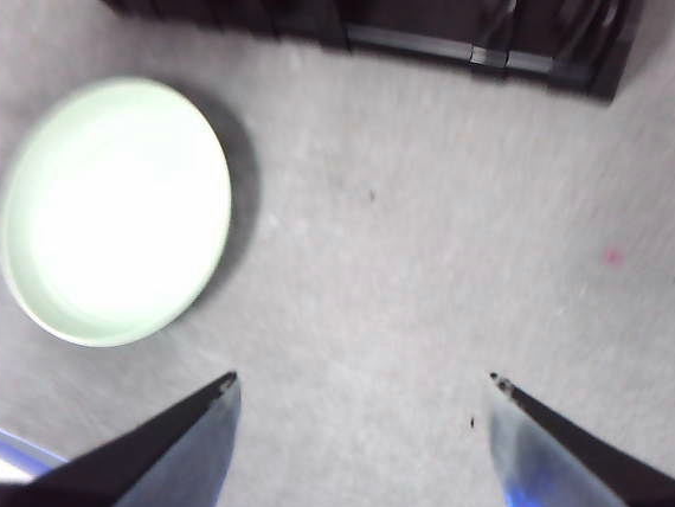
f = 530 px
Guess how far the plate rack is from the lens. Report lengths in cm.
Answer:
34.9
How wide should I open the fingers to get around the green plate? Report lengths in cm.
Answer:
19.7
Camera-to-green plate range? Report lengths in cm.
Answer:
42.1
